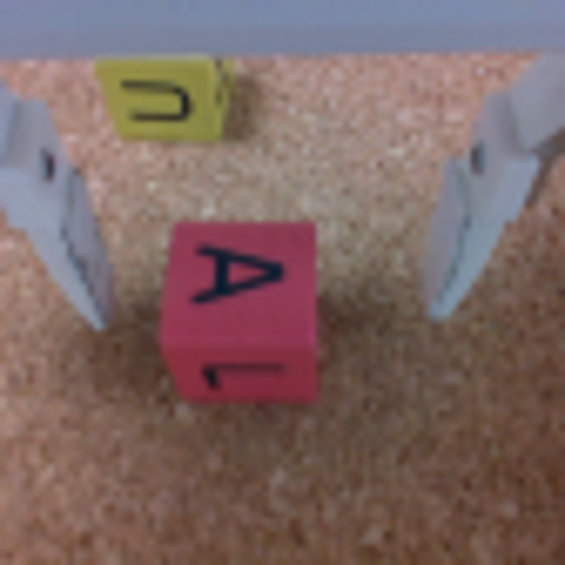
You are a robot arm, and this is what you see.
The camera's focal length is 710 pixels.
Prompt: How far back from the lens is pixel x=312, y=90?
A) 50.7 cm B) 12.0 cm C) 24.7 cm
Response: C) 24.7 cm

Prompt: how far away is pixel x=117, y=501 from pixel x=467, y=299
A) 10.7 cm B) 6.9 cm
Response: A) 10.7 cm

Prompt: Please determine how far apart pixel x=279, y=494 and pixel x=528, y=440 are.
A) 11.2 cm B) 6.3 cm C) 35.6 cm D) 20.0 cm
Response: B) 6.3 cm

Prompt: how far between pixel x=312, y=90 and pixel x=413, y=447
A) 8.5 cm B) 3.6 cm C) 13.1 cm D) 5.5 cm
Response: C) 13.1 cm

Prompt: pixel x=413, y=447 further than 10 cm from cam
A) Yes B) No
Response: A) Yes

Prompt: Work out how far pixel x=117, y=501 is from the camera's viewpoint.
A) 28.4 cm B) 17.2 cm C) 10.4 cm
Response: B) 17.2 cm

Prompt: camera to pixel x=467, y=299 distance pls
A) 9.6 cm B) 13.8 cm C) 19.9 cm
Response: C) 19.9 cm

